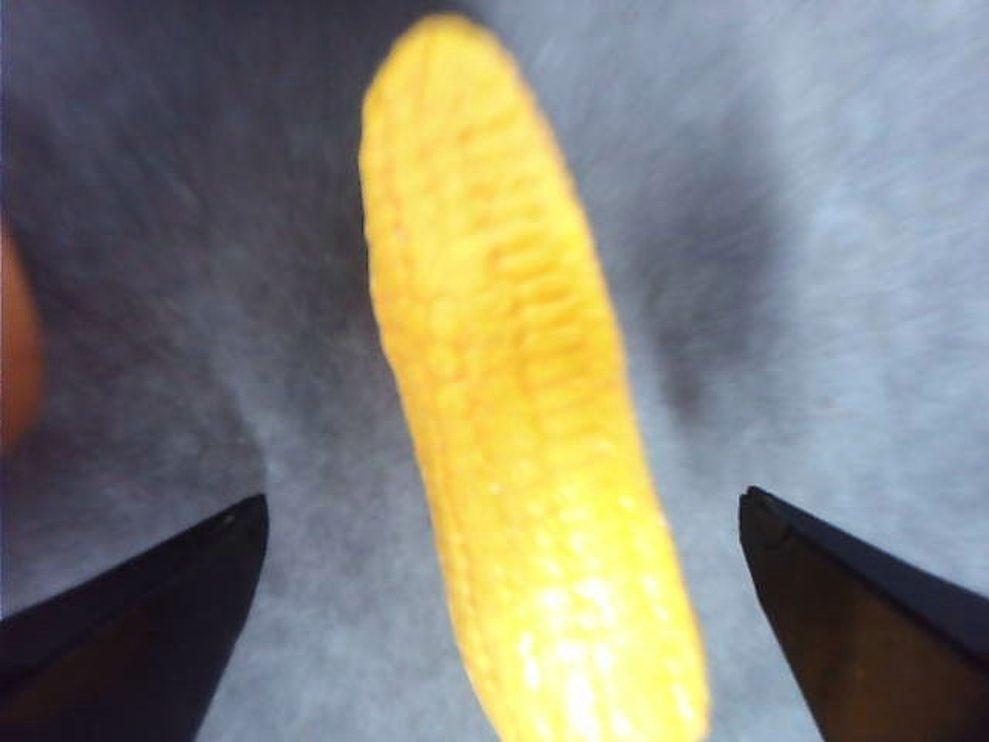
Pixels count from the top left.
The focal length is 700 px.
Q: Splitting the image with a vertical line between the squash and the potato, is the squash in the right or left part?
A: right
Q: Which side of the potato is its near side to the gripper, left or right, as the camera sees it?
A: right
